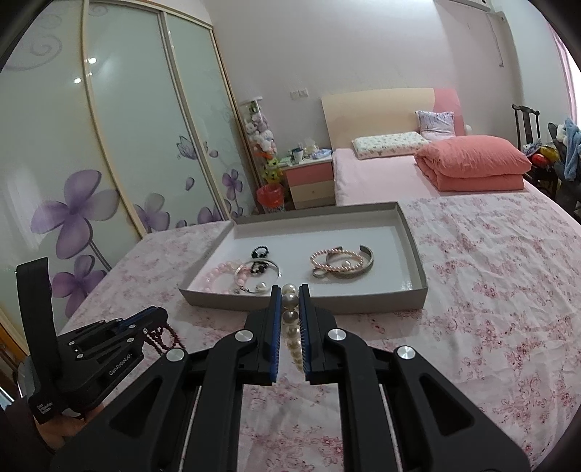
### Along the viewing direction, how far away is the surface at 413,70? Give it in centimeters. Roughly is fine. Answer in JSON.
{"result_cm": 152}

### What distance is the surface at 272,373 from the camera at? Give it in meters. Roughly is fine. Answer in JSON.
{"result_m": 0.06}

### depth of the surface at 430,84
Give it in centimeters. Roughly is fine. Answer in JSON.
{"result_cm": 155}

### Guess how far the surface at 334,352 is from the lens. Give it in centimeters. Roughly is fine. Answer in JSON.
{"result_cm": 7}

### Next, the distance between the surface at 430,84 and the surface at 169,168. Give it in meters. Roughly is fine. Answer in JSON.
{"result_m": 2.47}

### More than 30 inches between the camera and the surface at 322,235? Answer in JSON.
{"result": false}

